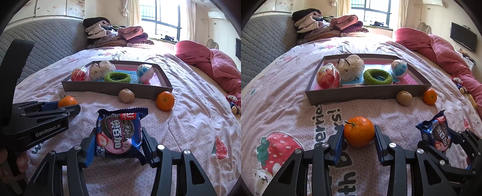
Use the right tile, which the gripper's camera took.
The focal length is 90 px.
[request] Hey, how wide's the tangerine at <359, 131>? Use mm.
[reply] 36 millimetres
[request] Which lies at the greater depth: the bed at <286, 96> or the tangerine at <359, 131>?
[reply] The bed
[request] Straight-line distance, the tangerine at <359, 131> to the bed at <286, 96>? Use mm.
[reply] 208 millimetres
